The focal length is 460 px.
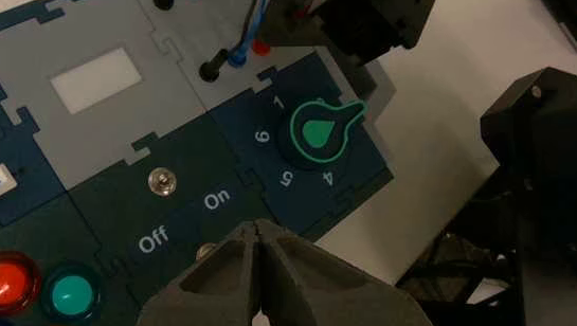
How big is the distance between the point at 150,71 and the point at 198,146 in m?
0.056

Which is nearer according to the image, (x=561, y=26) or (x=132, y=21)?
(x=132, y=21)

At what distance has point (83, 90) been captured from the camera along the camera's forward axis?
10.20 inches

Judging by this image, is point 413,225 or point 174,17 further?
point 413,225

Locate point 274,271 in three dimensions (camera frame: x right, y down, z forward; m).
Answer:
(-0.004, 0.027, 0.114)

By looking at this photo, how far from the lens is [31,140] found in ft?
0.789

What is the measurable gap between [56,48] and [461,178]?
412 millimetres

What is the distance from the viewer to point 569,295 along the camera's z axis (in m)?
0.391

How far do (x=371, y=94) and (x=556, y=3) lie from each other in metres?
0.420

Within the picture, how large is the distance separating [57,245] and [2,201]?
0.037 meters

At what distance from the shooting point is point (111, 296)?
0.245 meters

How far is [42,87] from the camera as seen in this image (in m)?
0.249

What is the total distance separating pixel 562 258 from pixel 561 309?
4.0 centimetres

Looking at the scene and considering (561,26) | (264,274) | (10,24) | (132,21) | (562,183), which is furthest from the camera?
(561,26)

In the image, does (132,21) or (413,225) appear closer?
(132,21)

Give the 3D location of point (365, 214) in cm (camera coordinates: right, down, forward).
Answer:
(7.0, 4.8, 44.3)

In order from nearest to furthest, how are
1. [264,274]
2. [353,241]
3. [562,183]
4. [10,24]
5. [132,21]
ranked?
[264,274]
[10,24]
[132,21]
[562,183]
[353,241]

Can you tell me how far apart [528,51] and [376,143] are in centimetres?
36.2

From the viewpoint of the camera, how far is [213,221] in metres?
0.280

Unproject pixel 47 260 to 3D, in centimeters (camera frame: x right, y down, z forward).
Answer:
(-13.0, 5.3, 23.3)

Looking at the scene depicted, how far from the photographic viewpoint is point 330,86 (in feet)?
1.121

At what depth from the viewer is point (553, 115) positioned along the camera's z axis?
1.242ft

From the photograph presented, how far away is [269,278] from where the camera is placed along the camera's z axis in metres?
0.121
